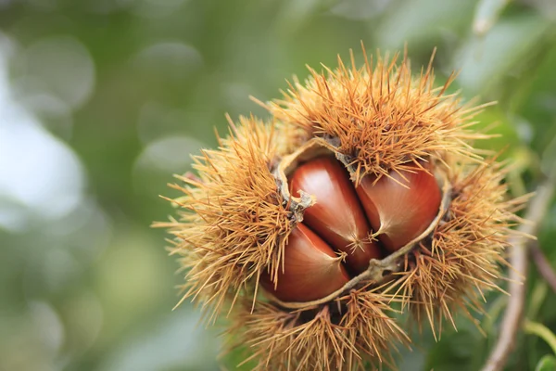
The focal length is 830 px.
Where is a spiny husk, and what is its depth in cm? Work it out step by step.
Position in the image: (379, 116)
Edge pixels: (260, 103), (485, 136)
Size in the image = sqrt((485 - 260)^2 + (136 - 103)^2) = 227 px
Real size ≈ 6.0 cm
Depth = focal length * real size / size in the image = 830 * 6.0 / 227 = 21.9 cm
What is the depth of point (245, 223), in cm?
21.3
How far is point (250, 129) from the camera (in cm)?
22.6
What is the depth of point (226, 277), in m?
0.216
